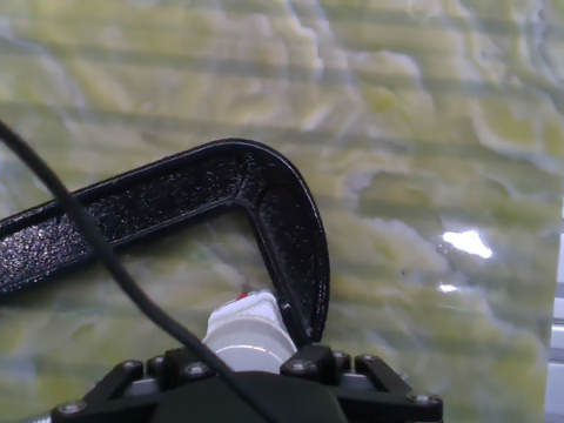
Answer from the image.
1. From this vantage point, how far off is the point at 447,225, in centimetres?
33.3 centimetres
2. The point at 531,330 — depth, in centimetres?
33.3 centimetres
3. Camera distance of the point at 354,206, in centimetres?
33.2 centimetres
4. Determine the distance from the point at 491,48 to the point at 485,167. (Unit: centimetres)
7.4 centimetres
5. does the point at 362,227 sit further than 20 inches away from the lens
Nope
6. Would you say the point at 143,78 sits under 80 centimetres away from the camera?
Yep
